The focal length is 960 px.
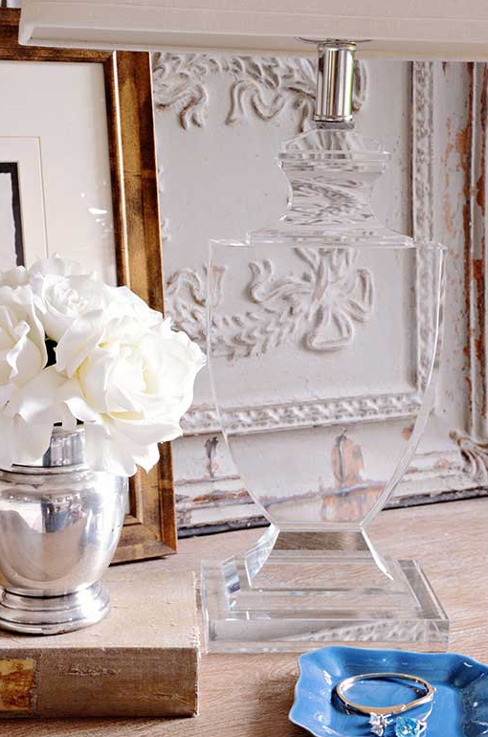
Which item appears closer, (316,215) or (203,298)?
(316,215)

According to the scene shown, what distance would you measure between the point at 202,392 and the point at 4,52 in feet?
1.33

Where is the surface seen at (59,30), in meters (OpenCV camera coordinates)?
(-0.15, -0.28, 0.79)

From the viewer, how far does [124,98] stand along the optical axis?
914 millimetres

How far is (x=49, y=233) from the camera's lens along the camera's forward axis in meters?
0.90

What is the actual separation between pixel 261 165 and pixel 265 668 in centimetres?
56

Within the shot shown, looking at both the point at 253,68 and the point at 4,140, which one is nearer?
the point at 4,140

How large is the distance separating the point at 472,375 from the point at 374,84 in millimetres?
368

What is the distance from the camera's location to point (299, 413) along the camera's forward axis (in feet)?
3.34

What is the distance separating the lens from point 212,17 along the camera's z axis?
2.12 feet

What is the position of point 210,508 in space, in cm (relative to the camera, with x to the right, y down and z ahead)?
(-4, 16, 108)

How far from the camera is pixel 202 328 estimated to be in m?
1.06

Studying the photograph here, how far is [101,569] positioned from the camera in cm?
72

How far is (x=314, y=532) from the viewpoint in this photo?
85 cm

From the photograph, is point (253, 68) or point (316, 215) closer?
point (316, 215)

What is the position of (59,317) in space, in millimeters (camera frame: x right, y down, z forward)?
(-125, -35, 652)

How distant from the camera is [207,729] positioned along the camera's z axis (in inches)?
25.8

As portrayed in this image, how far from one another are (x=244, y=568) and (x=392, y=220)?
1.55 feet

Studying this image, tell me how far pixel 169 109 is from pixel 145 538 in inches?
17.7

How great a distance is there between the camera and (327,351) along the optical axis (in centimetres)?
86

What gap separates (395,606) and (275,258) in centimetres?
31
